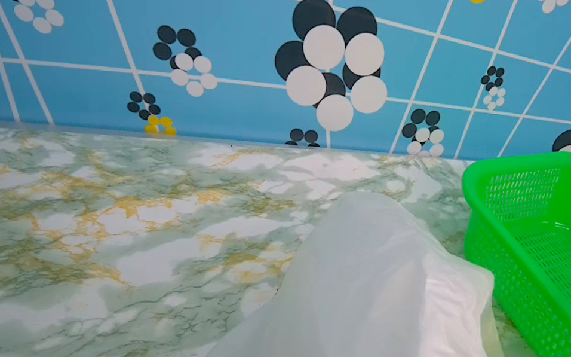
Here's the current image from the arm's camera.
Q1. How far does the surface at (18,20) lie from the point of view of this shot (cm)? Just the number.
A1. 54

Q2. Going by depth from the camera, is the surface at (255,194) the nearer one relative to the surface at (491,257)?
A2. No

Q3. Tell me the distance between the camera and the surface at (395,5). (in cm) Just the number.
A3. 52

